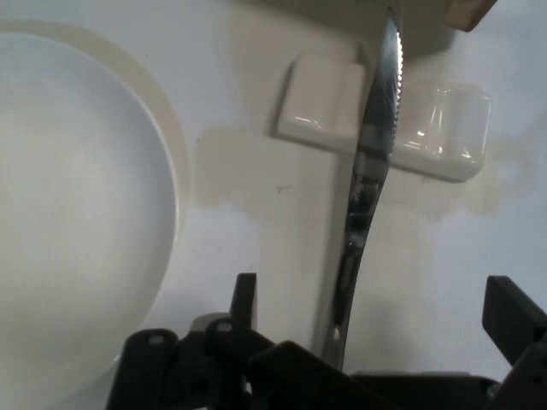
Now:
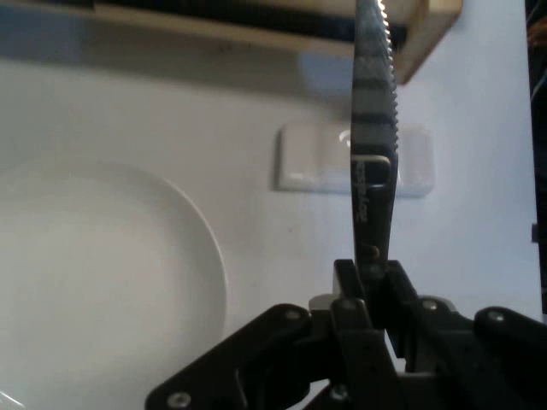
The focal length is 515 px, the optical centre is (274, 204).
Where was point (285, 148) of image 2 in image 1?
[294, 82]
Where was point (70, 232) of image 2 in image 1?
[5, 138]
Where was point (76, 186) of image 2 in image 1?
[22, 82]
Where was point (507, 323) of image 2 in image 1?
on the gripper
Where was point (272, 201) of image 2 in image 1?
[265, 149]
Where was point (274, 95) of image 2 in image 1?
[296, 16]
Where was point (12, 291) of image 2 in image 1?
out of view
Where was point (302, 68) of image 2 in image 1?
out of view
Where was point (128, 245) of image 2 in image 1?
[72, 168]
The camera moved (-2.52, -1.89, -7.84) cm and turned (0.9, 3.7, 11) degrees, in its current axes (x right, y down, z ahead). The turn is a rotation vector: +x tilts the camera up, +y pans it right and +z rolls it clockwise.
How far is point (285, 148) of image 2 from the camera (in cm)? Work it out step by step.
Same point in image 1: (294, 82)
Lens distortion: small
Without the rotation = (294, 82) rotated by (-0.9, -3.7, -11) degrees = (238, 92)
Disparity in y = 92 − 148 = -56 px
Pixels from centre = 92 − 204 = -112 px
Depth = (focal length × move down − pixels from centre × move ahead) / disparity = (515 × (-1.89) − (-112) × (-7.84)) / (-56) = (-973.35 − 878.08) / (-56) = -1851.43 / (-56) = 33.1 cm
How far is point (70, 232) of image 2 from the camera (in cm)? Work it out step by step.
Same point in image 1: (5, 138)
Lens distortion: small
Without the rotation = (5, 138) rotated by (-0.9, -3.7, -11) degrees = (-46, 202)
Disparity in x = -46 − 70 = -116 px
Pixels from centre = -46 − 274 = -320 px
Depth = (focal length × move right − pixels from centre × move ahead) / disparity = (515 × (-2.52) − (-320) × (-7.84)) / (-116) = (-1297.8 − 2508.8) / (-116) = -3806.6 / (-116) = 32.8 cm
